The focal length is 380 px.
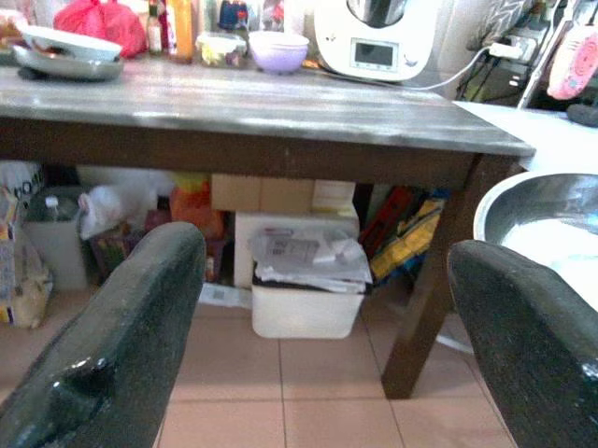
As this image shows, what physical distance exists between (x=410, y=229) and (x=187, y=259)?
3.310 feet

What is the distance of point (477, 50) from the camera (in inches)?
41.25

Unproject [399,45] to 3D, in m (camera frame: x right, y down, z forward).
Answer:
(0.229, -0.424, 0.897)

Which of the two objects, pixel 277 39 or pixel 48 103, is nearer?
pixel 48 103

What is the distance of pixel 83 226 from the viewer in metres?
1.094

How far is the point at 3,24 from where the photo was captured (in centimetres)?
64.0

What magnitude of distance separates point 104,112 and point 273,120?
0.223 metres

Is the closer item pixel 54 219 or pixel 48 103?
pixel 48 103

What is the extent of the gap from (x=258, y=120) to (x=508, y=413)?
502mm

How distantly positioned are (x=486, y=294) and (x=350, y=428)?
0.951 m

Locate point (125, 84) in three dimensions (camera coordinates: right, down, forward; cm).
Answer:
(-29.7, -23.3, 63.1)

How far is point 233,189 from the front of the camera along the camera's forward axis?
3.493 feet

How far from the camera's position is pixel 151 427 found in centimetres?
7.2

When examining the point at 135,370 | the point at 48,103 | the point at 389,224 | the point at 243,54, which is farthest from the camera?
the point at 389,224

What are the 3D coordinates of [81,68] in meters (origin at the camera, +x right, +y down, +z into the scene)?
(-0.346, -0.243, 0.589)

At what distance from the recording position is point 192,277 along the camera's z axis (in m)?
0.090

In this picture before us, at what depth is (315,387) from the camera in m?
0.989

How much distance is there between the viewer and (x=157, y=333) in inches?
2.74

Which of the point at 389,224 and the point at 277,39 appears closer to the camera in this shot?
the point at 277,39

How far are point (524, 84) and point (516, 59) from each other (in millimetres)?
83

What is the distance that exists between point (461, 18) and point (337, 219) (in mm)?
722

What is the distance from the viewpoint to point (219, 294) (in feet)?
3.982

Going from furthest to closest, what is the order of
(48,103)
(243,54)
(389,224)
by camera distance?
(389,224), (243,54), (48,103)
